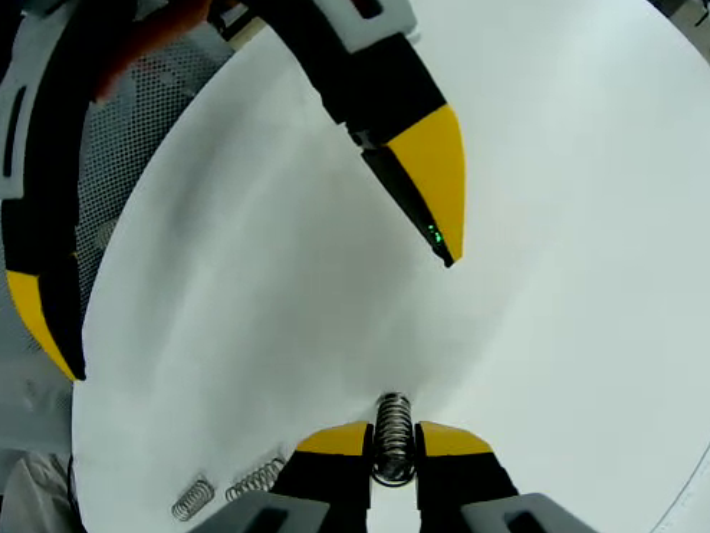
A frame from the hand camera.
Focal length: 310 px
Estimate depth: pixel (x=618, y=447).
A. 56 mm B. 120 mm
B. 120 mm

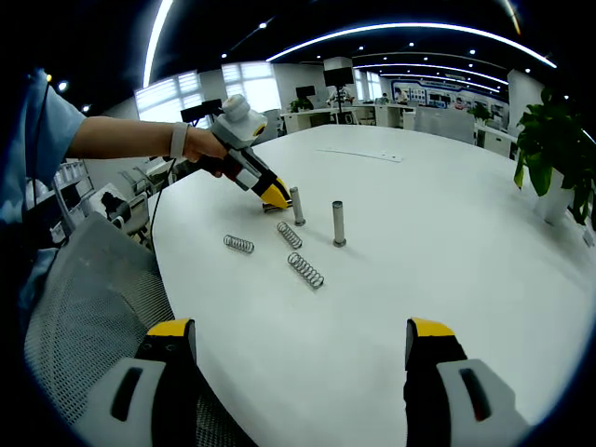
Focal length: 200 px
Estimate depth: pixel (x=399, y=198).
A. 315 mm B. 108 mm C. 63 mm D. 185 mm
A. 315 mm

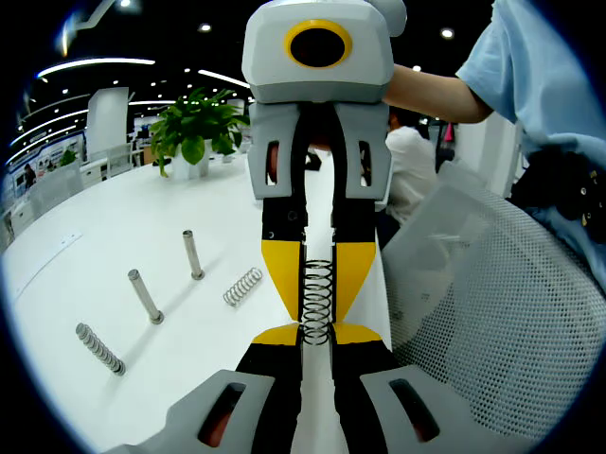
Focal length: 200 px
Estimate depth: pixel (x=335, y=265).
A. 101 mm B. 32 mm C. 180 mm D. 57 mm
A. 101 mm

